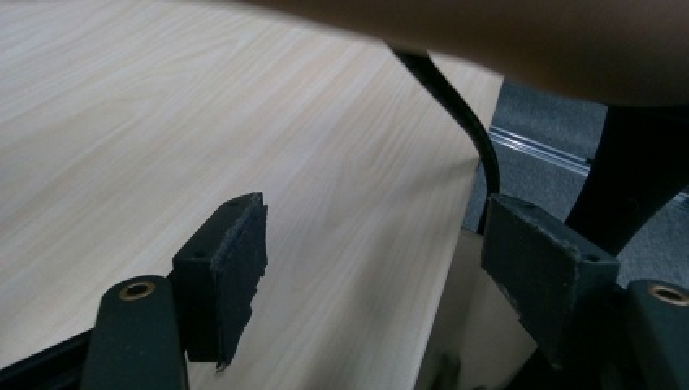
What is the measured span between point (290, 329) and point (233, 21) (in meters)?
0.303

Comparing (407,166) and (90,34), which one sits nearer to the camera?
(407,166)

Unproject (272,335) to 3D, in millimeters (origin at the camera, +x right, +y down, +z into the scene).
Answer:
(-32, 64, 159)

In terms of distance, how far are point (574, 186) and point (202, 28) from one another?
1.220m

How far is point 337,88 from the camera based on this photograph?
0.289 m

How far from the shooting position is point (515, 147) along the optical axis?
125.0cm

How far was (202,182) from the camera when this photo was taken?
0.694ft

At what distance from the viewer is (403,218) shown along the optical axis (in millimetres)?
210

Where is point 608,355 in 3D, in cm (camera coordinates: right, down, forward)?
(5.2, 3.1, 6.8)

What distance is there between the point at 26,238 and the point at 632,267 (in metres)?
1.312

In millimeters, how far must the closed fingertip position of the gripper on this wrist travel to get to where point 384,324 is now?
79

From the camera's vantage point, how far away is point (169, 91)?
0.263m

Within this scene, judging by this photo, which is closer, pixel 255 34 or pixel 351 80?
pixel 351 80

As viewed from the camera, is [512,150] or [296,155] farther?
[512,150]

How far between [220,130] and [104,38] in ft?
0.528

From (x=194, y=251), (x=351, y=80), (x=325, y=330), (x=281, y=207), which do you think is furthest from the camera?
(x=351, y=80)

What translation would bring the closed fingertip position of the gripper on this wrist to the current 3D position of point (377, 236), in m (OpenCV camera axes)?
(0.009, 0.017, 0.088)

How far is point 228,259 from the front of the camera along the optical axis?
0.072 meters

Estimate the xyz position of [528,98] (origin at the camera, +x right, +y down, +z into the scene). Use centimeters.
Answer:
(77.6, -40.0, 145.8)

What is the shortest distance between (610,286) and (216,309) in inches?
3.01

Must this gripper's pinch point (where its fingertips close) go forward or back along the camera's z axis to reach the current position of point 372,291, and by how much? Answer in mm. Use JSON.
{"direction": "forward", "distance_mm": 65}

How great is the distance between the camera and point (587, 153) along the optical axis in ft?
4.164

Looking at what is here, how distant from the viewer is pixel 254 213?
0.091 meters

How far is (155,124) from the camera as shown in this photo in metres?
0.239

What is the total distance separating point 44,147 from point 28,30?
15.6cm

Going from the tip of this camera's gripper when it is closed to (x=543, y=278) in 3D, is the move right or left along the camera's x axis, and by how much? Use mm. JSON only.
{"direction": "right", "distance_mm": 33}

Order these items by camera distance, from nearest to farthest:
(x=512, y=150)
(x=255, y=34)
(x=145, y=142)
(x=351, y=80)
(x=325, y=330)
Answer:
(x=325, y=330) < (x=145, y=142) < (x=351, y=80) < (x=255, y=34) < (x=512, y=150)
